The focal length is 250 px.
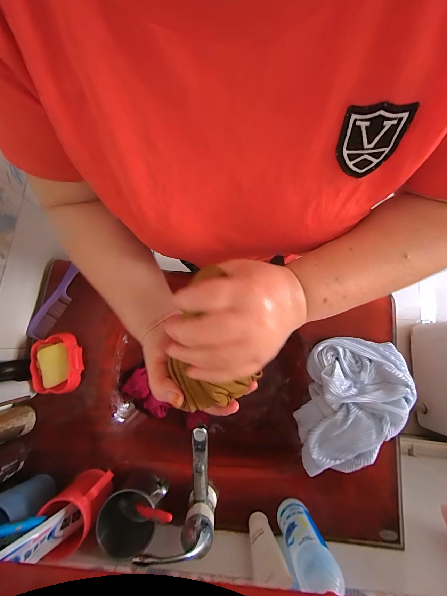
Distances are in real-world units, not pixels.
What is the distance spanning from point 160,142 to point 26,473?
0.624 m

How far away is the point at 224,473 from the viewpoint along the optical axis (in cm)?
51.3

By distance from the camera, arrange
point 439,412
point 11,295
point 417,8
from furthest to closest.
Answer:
point 439,412 → point 11,295 → point 417,8

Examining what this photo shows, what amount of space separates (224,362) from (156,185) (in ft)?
0.541

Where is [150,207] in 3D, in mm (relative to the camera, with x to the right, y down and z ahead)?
(-69, -86, 236)

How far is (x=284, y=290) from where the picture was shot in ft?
0.724

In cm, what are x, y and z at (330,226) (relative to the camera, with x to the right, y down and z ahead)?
(10.5, -7.0, 24.4)

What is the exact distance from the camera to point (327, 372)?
0.493 meters

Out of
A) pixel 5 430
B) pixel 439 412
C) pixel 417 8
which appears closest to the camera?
pixel 417 8

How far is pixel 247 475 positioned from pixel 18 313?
0.581 m

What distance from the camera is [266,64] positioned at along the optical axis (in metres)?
0.161

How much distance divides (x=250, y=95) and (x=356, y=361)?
0.511 metres

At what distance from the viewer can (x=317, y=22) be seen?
14.2 cm

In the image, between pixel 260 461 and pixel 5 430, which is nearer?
pixel 5 430

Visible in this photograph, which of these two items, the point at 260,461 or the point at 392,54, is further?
the point at 260,461

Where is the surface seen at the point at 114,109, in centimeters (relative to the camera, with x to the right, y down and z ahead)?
(-7.5, -13.0, 17.2)

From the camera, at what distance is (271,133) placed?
0.191 metres

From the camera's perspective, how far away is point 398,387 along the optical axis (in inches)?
18.98

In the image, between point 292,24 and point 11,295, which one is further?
point 11,295

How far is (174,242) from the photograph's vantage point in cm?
26.4

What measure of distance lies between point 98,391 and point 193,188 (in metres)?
0.507

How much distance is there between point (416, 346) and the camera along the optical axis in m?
1.279

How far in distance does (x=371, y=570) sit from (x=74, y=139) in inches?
34.34
